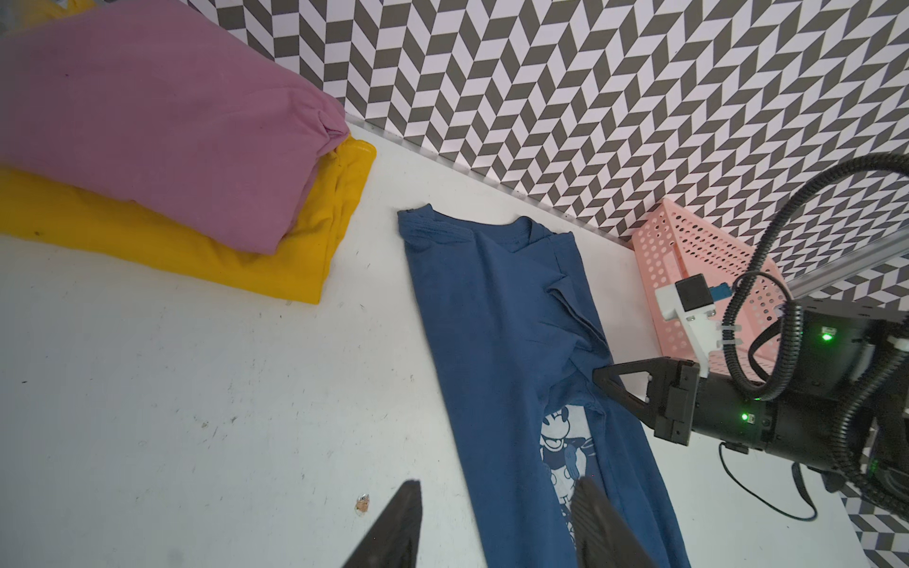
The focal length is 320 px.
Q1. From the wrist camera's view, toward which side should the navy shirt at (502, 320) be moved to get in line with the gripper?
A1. left

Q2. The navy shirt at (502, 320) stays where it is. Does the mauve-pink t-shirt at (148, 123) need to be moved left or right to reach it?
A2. right

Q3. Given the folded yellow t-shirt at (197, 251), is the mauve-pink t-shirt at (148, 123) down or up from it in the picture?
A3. up

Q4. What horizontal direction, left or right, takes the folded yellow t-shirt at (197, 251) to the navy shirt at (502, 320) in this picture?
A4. right

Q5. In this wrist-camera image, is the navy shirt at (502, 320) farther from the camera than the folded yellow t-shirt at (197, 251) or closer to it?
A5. farther

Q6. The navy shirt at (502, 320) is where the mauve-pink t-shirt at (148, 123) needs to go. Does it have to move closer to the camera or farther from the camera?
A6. farther

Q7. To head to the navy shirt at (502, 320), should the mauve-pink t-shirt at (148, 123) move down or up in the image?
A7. down

